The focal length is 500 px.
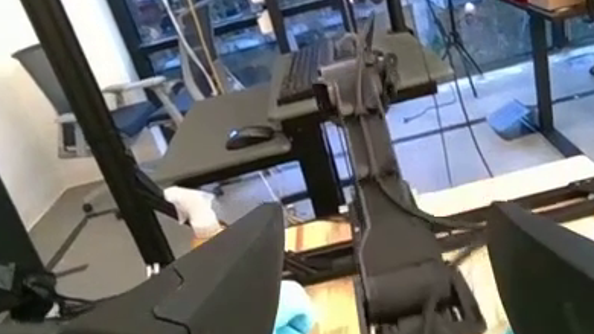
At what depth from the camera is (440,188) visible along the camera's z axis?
258.4 centimetres

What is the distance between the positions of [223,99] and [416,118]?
2059mm

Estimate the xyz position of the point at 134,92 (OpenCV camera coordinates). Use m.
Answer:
(-1.135, -0.533, 3.588)

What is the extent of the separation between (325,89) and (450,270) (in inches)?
8.90

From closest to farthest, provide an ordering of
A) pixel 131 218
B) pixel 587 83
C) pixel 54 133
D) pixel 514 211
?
pixel 514 211 < pixel 131 218 < pixel 587 83 < pixel 54 133

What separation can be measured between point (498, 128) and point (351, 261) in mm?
2407

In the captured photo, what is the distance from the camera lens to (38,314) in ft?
2.893

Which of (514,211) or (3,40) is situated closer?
(514,211)

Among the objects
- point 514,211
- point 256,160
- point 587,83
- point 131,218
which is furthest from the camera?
point 587,83

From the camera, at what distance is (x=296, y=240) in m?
0.955

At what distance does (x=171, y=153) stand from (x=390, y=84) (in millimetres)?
985

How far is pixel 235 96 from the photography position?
1.734 meters

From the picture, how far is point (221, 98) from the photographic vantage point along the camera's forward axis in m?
1.767

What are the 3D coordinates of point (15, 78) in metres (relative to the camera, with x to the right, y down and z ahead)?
(-1.799, -0.575, 3.327)

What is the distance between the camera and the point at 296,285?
69.9 centimetres

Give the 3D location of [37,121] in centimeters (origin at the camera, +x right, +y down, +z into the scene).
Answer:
(-173.4, -31.4, 348.1)

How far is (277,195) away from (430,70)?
6.173ft

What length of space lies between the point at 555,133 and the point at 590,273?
3.002m

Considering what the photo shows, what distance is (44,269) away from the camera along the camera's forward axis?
3016mm

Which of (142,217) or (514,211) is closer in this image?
(514,211)

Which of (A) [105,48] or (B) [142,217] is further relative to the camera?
(A) [105,48]

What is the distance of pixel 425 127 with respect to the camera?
3.276 m

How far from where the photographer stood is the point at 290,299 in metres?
0.665
